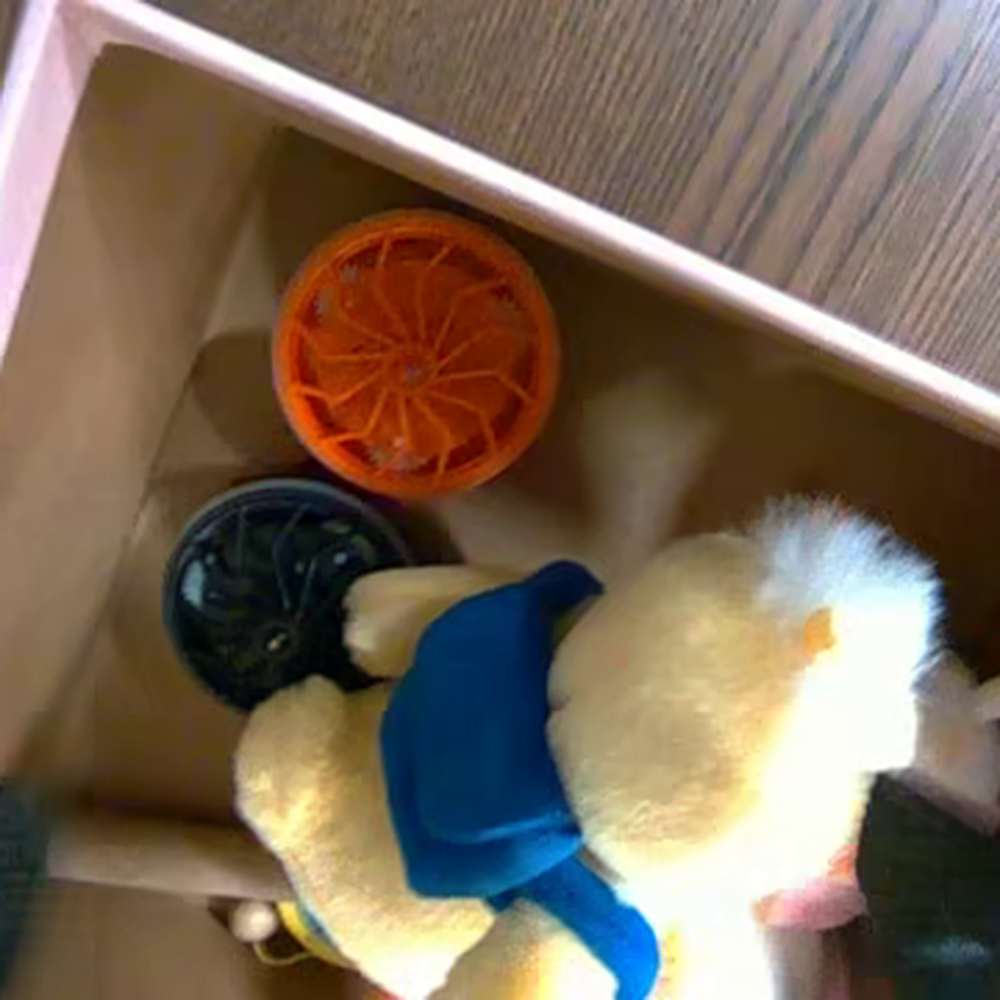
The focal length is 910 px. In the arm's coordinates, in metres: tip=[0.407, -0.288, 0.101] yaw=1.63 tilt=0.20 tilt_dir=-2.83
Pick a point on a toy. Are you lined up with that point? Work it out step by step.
Toy: pixel (534, 815)
Spot straight below the gripper: (463, 642)
Error right in the image ≈ 0.012 m
Error up in the image ≈ -0.018 m
Image right, in the arm's axes = (cos(yaw), sin(yaw)) = (cos(1.63), sin(1.63)) = (-0.059, 0.998)
Image up, in the arm's axes = (-sin(yaw), cos(yaw)) = (-0.998, -0.059)
Move = error right × image right + error up × image up = 0.012 × (-0.059, 0.998) + (-0.018) × (-0.998, -0.059) = (0.017, 0.013) m
Goal = tip + move = (0.407, -0.288) + (0.017, 0.013) = (0.424, -0.275) m
Length of the move = √(0.017² + 0.013²) = 0.021 m
Lined up (within 0.02 m)? 0.021 ≥ 0.02, so no
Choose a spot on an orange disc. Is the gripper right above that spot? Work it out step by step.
Orange disc: pixel (415, 351)
Spot straight below the gripper: (463, 642)
Error right in the image ≈ -0.011 m
Error up in the image ≈ 0.041 m
Image right, in the arm's axes = (cos(yaw), sin(yaw)) = (cos(1.63), sin(1.63)) = (-0.059, 0.998)
Image up, in the arm's axes = (-sin(yaw), cos(yaw)) = (-0.998, -0.059)
Move = error right × image right + error up × image up = -0.011 × (-0.059, 0.998) + 0.041 × (-0.998, -0.059) = (-0.040, -0.013) m
Goal = tip + move = (0.407, -0.288) + (-0.040, -0.013) = (0.367, -0.301) m
Length of the move = √((-0.040)² + (-0.013)²) = 0.042 m
Lined up (within 0.02 m)? 0.042 ≥ 0.02, so no
